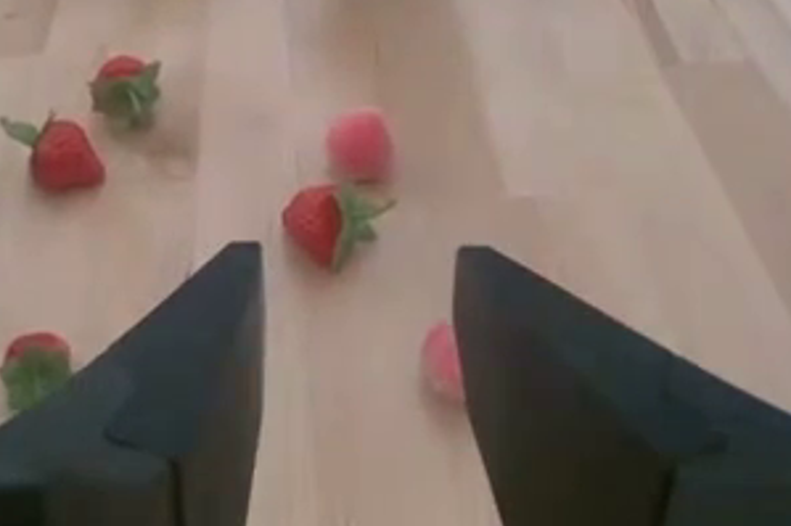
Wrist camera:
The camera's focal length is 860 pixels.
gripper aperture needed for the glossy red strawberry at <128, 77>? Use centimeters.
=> 3.4 cm.
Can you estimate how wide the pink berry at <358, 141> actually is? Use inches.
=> 1.2 in.
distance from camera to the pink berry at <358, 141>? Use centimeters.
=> 39.2 cm.
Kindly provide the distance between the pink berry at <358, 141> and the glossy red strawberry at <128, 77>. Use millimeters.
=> 121 mm.
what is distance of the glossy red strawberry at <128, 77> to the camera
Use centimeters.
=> 42.8 cm.
